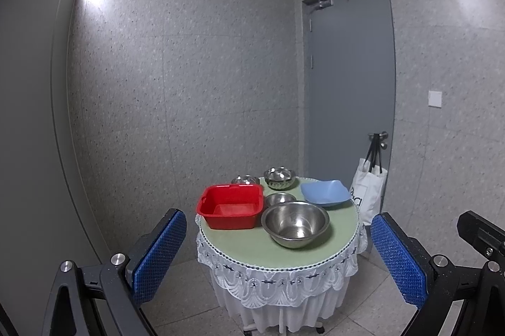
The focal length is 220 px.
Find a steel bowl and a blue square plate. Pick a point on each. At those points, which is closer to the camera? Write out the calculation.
Steel bowl: pixel (279, 179), depth ≈ 94.6 cm
Blue square plate: pixel (323, 193), depth ≈ 85.2 cm
Compare the depths: 85.2 < 94.6
Closer to the camera: blue square plate
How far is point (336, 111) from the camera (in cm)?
170.8
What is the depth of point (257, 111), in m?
1.87
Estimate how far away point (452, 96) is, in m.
0.93
